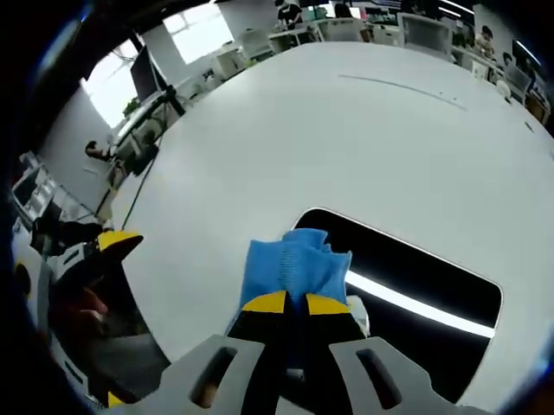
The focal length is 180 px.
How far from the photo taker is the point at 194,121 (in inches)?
15.62

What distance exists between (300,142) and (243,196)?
4.01 inches

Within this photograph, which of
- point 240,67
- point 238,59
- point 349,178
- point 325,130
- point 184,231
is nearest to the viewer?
point 349,178

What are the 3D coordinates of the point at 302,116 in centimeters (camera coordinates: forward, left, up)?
(25.9, -2.2, 14.9)

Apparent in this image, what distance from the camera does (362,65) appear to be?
349 millimetres

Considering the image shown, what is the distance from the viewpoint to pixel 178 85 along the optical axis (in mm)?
3057

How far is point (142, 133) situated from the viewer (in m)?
1.94

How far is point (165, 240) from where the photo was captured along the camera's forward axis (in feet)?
0.68

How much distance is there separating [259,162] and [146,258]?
218 mm

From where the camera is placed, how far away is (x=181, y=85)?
10.170 ft

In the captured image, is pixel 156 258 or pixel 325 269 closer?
pixel 325 269

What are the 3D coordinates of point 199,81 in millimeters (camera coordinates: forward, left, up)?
(3347, 2242, 3276)

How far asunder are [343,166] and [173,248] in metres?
0.23

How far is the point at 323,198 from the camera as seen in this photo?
0.17 meters

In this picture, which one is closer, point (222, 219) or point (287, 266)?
point (287, 266)

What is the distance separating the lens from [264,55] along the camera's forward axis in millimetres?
2394

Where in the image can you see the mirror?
[415, 277]

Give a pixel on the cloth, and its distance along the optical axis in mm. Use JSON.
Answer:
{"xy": [292, 265], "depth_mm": 112}

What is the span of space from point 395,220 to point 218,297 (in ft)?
0.59
